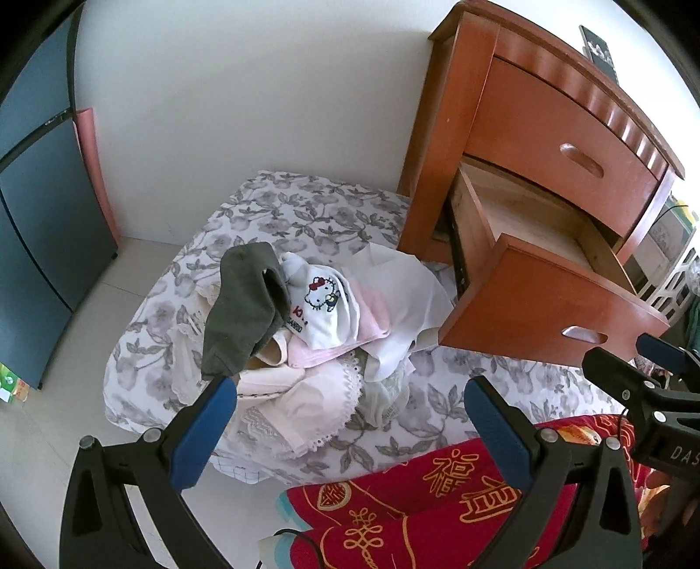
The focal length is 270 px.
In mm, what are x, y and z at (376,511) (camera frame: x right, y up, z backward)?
(33, -242, -235)

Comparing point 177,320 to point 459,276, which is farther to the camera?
point 177,320

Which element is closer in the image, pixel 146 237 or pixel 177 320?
pixel 177 320

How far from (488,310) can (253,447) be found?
1.010 feet

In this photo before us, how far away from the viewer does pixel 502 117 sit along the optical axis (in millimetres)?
236

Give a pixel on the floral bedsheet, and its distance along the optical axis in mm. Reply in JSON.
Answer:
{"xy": [306, 210], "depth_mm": 607}

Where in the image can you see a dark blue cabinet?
(31, 219)

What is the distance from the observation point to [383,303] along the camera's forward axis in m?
0.318

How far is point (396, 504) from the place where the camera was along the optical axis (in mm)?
228

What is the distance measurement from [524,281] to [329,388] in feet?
0.708

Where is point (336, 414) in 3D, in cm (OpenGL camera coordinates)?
(-1.2, -12.0, -26.5)

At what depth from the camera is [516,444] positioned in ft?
0.207

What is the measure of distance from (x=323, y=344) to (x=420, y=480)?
181 millimetres

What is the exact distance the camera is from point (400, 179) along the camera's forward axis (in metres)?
0.712

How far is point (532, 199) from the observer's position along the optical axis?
398mm

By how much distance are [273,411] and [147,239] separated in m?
1.302

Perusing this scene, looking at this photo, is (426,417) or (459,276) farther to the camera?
(426,417)

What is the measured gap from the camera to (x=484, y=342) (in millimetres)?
267

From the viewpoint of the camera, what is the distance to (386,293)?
330 mm
